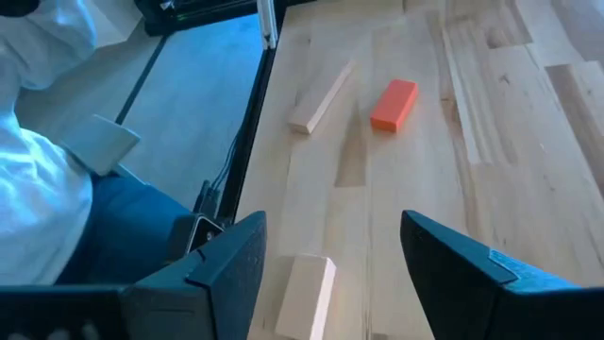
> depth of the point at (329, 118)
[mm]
Roughly 353 mm from the viewpoint.
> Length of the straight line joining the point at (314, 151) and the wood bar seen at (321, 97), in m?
0.074 m
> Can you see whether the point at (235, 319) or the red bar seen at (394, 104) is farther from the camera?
The red bar seen at (394, 104) is further away.
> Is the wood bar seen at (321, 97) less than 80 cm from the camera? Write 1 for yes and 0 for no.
1
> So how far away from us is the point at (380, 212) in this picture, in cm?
Depth: 27.5 cm.
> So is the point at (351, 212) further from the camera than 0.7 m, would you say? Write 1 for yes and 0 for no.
0
